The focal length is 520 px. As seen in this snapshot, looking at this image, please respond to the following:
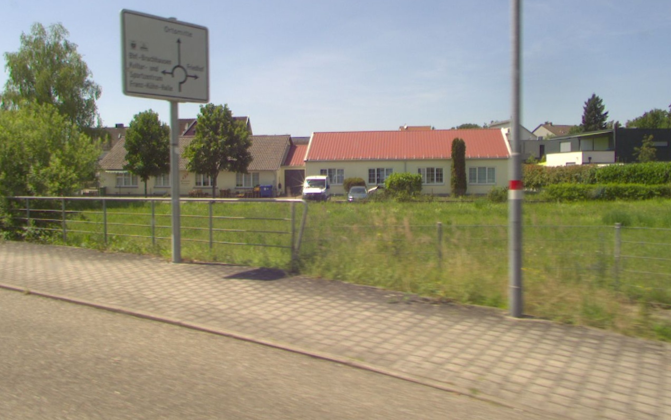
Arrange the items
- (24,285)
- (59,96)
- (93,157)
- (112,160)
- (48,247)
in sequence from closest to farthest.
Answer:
(24,285)
(48,247)
(93,157)
(59,96)
(112,160)

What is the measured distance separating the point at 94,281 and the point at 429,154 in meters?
48.0

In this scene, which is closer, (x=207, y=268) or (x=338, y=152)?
(x=207, y=268)

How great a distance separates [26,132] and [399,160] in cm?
4231

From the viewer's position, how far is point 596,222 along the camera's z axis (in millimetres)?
23355

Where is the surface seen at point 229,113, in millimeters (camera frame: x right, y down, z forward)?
(-9260, -8075, 44340)

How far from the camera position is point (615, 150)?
60.9 m

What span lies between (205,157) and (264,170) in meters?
11.5

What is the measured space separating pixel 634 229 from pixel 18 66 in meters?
41.6

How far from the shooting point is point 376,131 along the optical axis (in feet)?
190

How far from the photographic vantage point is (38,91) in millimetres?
37832

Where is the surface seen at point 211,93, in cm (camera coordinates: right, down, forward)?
(-207, -188, 851)

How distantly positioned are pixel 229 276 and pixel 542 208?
31.8 metres

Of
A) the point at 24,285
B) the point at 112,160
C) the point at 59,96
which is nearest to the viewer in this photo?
the point at 24,285

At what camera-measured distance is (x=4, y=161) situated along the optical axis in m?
12.4

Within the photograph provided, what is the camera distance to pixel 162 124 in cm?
4538

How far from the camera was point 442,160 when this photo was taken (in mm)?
52217

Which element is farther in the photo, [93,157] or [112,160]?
[112,160]

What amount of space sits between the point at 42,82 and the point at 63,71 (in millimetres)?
2367

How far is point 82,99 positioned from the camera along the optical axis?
41.6 metres

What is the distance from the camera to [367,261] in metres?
7.48

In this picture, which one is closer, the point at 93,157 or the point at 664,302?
the point at 664,302

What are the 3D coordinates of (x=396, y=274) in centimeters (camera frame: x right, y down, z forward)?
(81, 82, 702)
